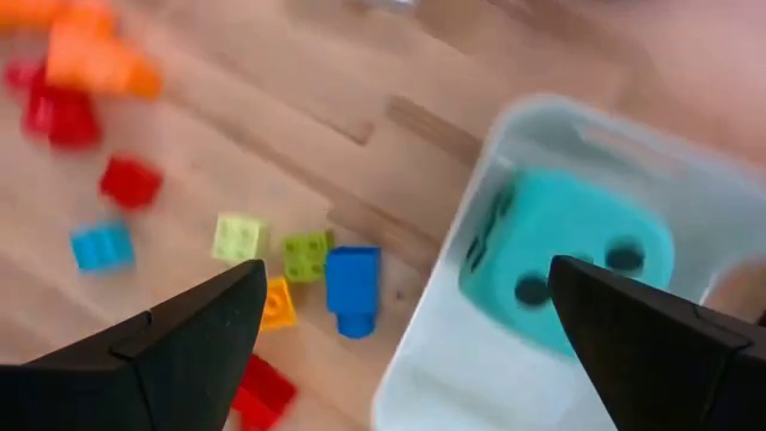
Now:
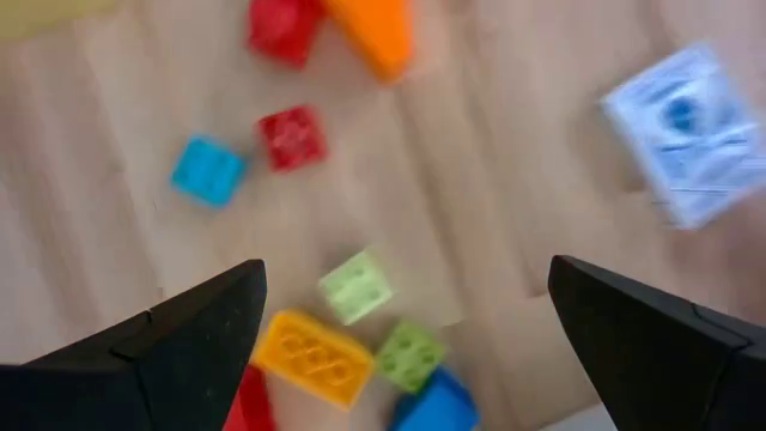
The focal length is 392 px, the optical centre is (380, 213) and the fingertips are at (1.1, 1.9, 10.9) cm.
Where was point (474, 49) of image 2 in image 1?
[183, 26]
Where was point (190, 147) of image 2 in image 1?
[72, 240]
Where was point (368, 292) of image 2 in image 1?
[242, 234]
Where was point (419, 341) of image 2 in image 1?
[302, 239]
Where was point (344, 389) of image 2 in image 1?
[282, 313]
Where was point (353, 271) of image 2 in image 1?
[224, 229]
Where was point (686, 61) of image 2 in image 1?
out of view
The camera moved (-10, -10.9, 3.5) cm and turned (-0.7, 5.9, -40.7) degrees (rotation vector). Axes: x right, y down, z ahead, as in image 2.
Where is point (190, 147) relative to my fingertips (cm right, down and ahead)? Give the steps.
Match in image 1: (72, 240)
Lens distortion: small
Without the rotation = (72, 240) rotated by (0.7, -5.9, 40.7) degrees = (69, -3)
Parallax in y = -3 − 147 = -150 px
Pixels from centre = -3 − 213 = -216 px
Depth = (focal length × move down − pixels from centre × move ahead) ÷ parallax = (392 × (-10.9) − (-216) × 3.5) ÷ (-150) = (-4272.8 − (-756)) ÷ (-150) = -3516.8 ÷ (-150) = 23.4 cm
Right of the camera = (x − centre x) × depth ÷ focal length = (190 − 380) × 23.4 ÷ 392 = -11.3 cm
Down from the camera = (y − centre y) × depth ÷ focal length = (147 − 213) × 23.4 ÷ 392 = -3.9 cm
Offset = (right, down, depth) − fingertips = (-11.3, -3.9, 23.4) − (1.1, 1.9, 10.9) = (-12.4, -5.8, 12.5) cm
Between the fingers? no
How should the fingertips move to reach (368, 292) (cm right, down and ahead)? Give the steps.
Match in image 1: (242, 234)
Lens distortion: small
Without the rotation = (242, 234) rotated by (0.7, -5.9, 40.7) degrees = (220, 117)
Parallax in y = 117 − 292 = -175 px
Pixels from centre = 117 − 213 = -96 px
Depth = (focal length × move down − pixels from centre × move ahead) ÷ parallax = (392 × (-10.9) − (-96) × 3.5) ÷ (-175) = (-4272.8 − (-336)) ÷ (-175) = -3936.8 ÷ (-175) = 22.5 cm
Right of the camera = (x − centre x) × depth ÷ focal length = (368 − 380) × 22.5 ÷ 392 = -0.7 cm
Down from the camera = (y − centre y) × depth ÷ focal length = (292 − 213) × 22.5 ÷ 392 = 4.5 cm
Offset = (right, down, depth) − fingertips = (-0.7, 4.5, 22.5) − (1.1, 1.9, 10.9) = (-1.8, 2.6, 11.6) cm
Between the fingers? no
